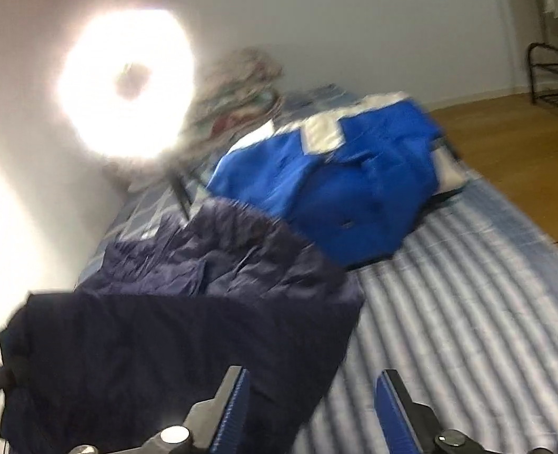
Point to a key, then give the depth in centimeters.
Key not found.
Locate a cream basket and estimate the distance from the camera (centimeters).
Not found.
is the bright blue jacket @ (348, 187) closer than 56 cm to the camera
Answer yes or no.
Yes.
